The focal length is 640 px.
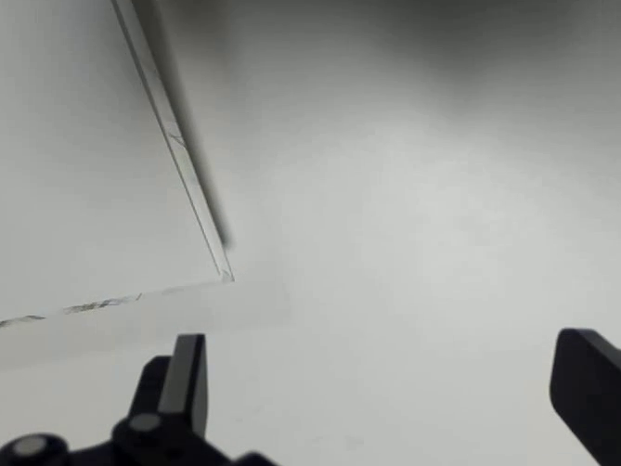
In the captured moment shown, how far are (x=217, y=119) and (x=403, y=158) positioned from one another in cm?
8.6

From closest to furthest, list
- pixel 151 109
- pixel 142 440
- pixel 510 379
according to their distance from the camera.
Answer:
pixel 142 440
pixel 151 109
pixel 510 379

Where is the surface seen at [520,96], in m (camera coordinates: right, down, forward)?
(0.087, -0.057, 0.279)

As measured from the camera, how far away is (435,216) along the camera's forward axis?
302 millimetres

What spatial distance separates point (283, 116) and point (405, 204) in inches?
2.72

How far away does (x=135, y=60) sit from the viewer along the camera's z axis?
248 millimetres

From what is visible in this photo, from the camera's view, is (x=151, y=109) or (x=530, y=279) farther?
(x=530, y=279)

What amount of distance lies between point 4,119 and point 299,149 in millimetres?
131

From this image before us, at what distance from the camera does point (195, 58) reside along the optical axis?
283 millimetres

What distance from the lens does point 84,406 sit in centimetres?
36.2

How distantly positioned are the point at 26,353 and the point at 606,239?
307 millimetres

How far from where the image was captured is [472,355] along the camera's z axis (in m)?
0.328

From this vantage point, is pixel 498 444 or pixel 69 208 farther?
pixel 498 444

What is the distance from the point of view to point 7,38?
253 millimetres

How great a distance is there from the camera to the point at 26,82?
260mm

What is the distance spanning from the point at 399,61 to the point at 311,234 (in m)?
0.088

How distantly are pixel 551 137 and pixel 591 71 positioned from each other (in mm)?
29

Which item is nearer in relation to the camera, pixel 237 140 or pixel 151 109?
pixel 151 109

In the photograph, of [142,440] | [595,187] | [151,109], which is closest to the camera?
[142,440]

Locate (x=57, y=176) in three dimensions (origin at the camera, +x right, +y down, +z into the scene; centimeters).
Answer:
(-11.3, -2.5, 27.6)

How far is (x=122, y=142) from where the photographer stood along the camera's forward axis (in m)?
0.265

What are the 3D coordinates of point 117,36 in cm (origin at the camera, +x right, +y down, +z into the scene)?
(-7.5, -7.6, 24.6)

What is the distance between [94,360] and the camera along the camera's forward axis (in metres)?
0.349
